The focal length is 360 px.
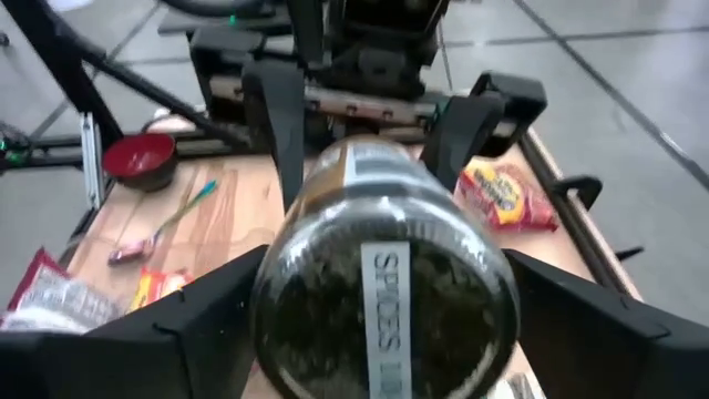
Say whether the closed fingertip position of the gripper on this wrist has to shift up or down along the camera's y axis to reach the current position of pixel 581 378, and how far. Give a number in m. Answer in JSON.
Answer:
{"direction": "down", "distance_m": 0.017}

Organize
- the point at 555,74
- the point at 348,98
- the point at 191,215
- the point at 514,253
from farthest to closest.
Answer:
the point at 555,74, the point at 191,215, the point at 348,98, the point at 514,253

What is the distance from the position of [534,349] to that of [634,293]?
0.467 meters

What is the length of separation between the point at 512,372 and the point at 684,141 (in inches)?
93.76

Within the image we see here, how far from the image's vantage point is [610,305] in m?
0.068

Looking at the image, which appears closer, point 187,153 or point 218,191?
point 218,191

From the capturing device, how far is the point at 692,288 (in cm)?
139.0

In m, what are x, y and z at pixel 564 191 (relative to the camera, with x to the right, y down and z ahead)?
(0.320, -0.016, 0.546)

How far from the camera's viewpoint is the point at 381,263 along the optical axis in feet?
0.226

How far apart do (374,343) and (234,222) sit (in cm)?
52.2

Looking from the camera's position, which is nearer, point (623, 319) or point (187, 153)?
point (623, 319)

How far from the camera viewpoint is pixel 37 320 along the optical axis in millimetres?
320

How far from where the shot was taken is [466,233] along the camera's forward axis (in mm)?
71

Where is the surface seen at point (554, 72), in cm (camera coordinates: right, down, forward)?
(144.2, -93.5, 258.2)

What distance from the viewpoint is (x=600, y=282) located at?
1.497 feet

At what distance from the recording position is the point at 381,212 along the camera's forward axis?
0.070 metres

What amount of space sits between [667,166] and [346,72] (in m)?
2.351

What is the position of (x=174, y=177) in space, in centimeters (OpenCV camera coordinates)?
(-31.8, -4.2, 63.2)

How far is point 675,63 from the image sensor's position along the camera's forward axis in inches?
102.27

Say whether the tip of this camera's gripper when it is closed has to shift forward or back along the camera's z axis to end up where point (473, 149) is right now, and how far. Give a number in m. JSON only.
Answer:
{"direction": "forward", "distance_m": 0.078}

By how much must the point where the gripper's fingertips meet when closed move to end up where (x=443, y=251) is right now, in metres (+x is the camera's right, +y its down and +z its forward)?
(0.006, -0.009, -0.040)

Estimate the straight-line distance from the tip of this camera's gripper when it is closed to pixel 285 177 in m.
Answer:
0.071

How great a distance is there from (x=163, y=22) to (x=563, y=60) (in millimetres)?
2789

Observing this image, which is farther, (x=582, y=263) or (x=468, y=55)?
(x=468, y=55)

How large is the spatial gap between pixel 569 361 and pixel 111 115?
720 millimetres

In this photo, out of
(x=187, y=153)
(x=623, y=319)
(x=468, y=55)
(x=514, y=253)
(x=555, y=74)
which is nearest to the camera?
(x=623, y=319)

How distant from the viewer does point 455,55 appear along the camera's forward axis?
2.819 metres
